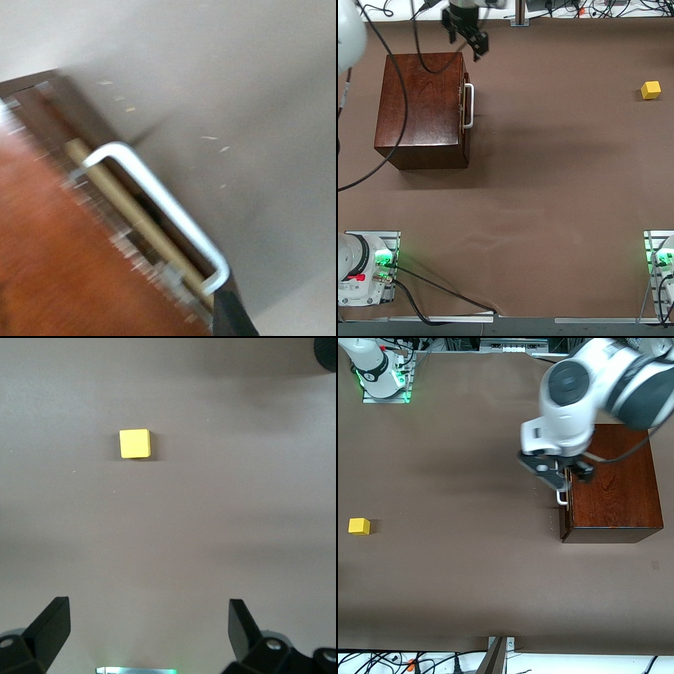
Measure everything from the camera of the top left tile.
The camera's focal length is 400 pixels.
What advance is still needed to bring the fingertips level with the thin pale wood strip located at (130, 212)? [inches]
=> 6.7 inches
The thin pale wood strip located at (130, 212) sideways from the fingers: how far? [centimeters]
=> 1.6 centimeters right
